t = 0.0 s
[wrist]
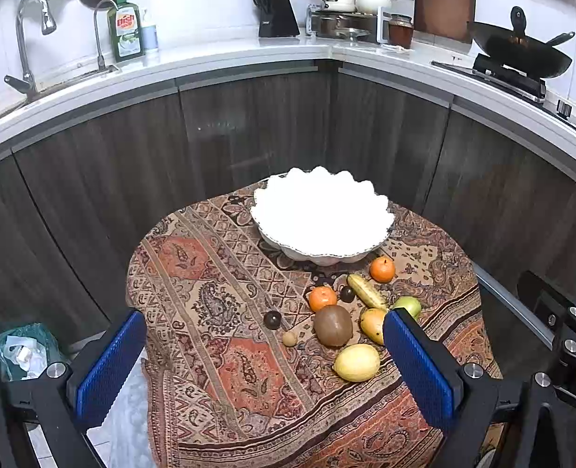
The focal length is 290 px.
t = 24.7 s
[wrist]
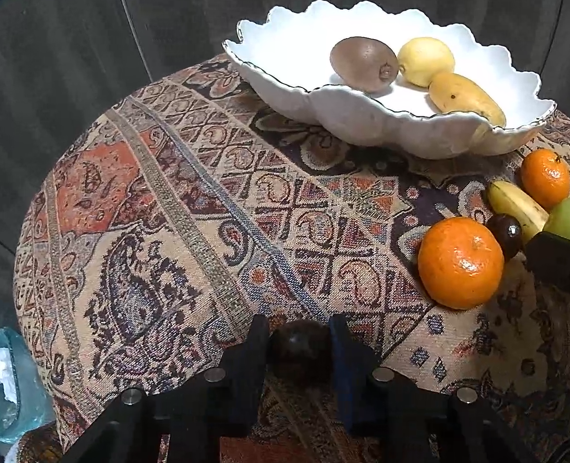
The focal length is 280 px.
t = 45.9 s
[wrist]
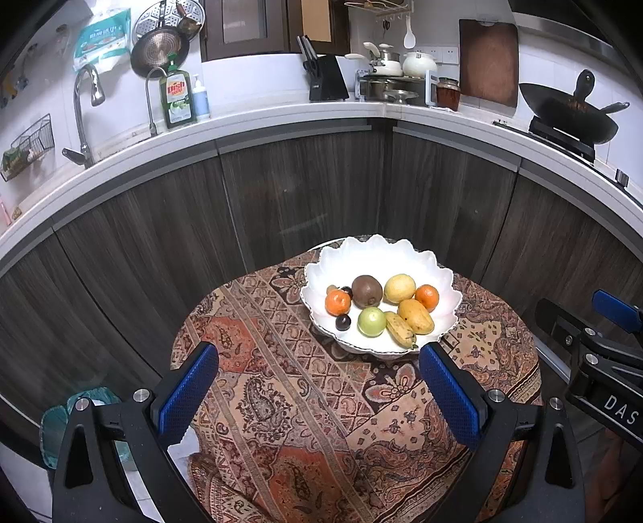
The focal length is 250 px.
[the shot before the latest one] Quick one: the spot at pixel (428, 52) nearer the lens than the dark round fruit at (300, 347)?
No.
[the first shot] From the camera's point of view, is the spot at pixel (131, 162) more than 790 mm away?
No.
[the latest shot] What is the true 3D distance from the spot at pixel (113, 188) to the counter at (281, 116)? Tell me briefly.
363 mm or so.
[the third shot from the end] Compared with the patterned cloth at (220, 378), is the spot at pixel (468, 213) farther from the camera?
Yes.
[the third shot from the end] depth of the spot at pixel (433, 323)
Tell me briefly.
435 mm from the camera.
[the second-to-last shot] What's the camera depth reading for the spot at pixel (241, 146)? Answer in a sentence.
It's 207 mm away.
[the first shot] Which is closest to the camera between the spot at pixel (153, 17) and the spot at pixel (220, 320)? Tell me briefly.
The spot at pixel (220, 320), it seems.
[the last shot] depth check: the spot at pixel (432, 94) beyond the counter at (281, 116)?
Yes.
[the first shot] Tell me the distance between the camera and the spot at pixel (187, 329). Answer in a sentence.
I'd estimate 411 mm.
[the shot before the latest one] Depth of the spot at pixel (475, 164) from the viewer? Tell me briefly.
Depth: 175 mm.
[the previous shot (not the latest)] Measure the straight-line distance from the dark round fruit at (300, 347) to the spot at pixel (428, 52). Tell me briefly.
About 263 mm apart.
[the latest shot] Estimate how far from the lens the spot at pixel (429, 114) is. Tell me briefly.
Maybe 432 mm.
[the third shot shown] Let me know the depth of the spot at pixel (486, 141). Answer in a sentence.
That's 351 mm.
